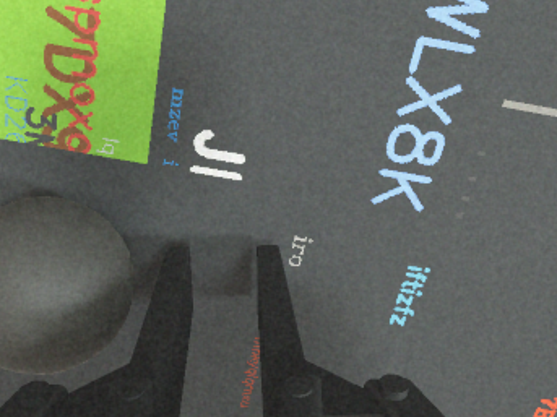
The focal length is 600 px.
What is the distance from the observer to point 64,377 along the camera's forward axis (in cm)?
16.8

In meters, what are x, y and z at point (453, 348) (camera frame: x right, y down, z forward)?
(0.048, 0.038, 0.166)

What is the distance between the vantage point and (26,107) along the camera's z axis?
0.448 feet

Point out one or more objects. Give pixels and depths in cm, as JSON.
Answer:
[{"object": "ball", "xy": [41, 286], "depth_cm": 11.4}]

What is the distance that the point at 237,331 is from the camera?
0.535 feet

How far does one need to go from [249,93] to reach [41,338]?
6.9 centimetres

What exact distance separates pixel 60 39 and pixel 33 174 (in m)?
0.03

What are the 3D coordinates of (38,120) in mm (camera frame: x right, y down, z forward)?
(-57, -21, 138)

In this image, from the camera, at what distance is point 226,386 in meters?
0.17

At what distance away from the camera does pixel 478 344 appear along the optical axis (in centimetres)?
16.6

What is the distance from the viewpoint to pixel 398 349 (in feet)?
0.55

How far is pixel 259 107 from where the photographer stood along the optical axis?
5.43 inches

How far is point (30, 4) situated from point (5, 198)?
0.157 ft

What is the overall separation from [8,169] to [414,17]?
0.10 meters

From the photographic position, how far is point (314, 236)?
15.2 centimetres
